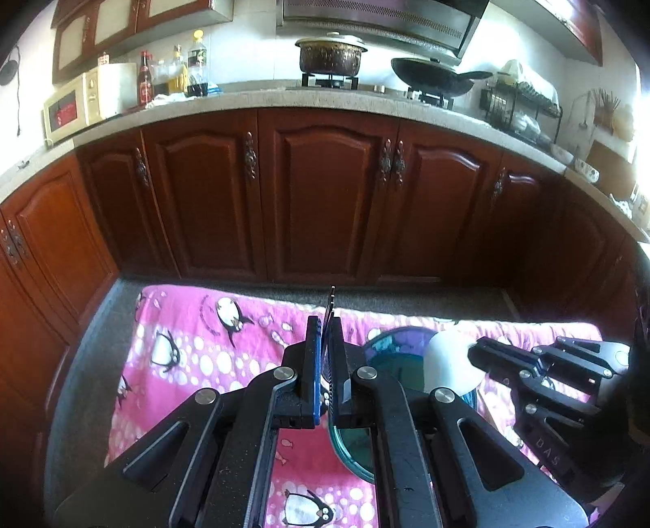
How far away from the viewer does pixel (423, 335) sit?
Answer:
7 in
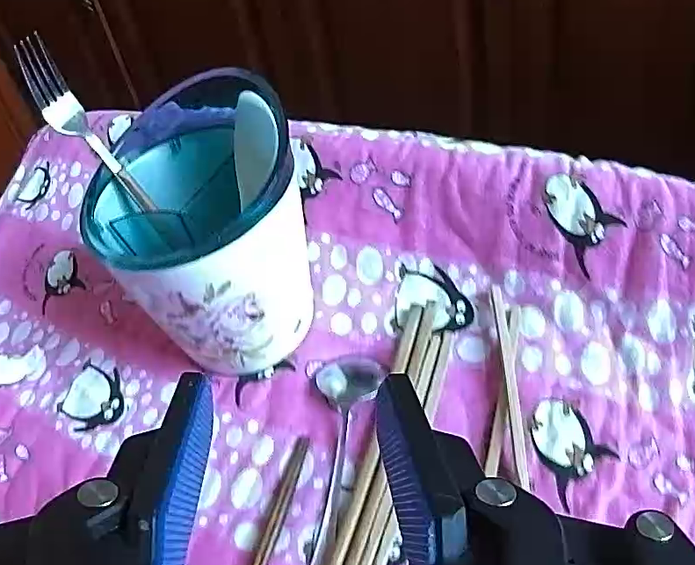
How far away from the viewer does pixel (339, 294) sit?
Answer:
14 in
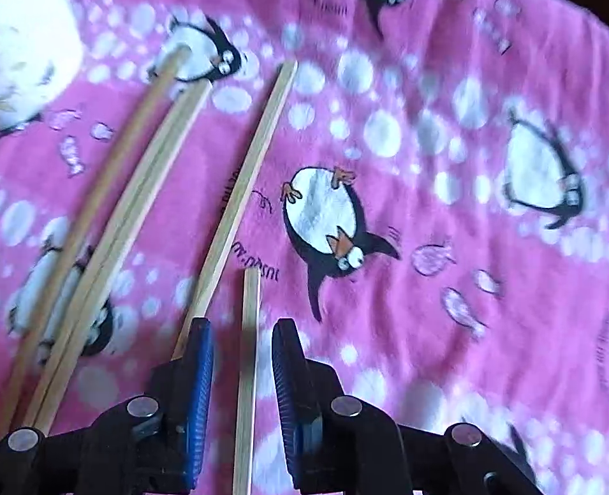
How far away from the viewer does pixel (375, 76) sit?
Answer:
7 in
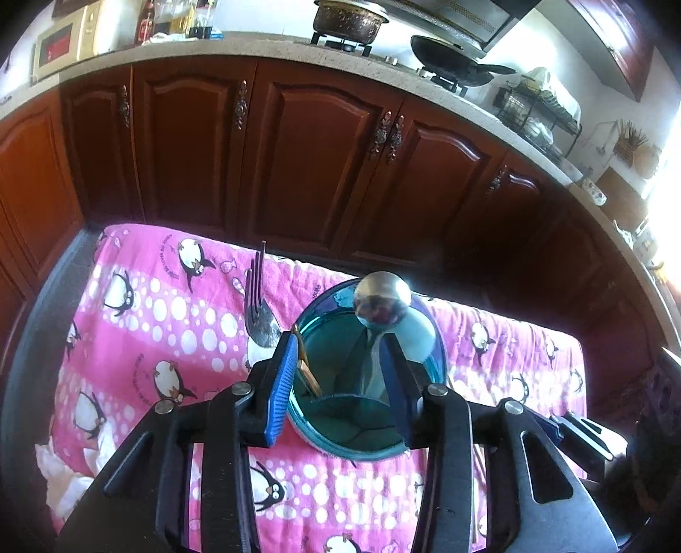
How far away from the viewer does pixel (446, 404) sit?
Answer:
3 in
